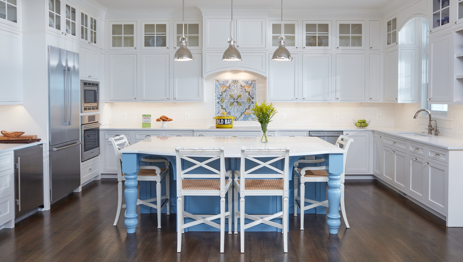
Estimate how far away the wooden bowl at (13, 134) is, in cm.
430.9
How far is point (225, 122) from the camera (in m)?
6.223
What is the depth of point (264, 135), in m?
4.252
